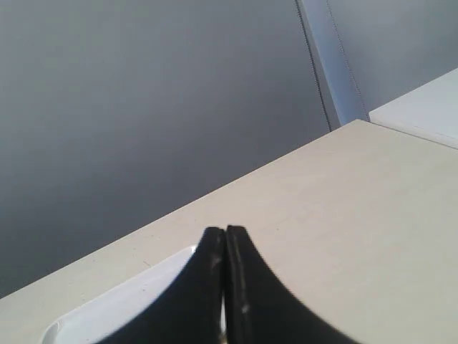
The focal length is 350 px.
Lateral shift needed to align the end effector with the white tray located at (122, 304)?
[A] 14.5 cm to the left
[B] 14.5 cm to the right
A
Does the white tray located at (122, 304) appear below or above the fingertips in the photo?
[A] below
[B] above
A
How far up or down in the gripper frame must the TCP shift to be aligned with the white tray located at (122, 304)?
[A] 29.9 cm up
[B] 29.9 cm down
B
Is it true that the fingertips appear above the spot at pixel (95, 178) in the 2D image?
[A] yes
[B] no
B
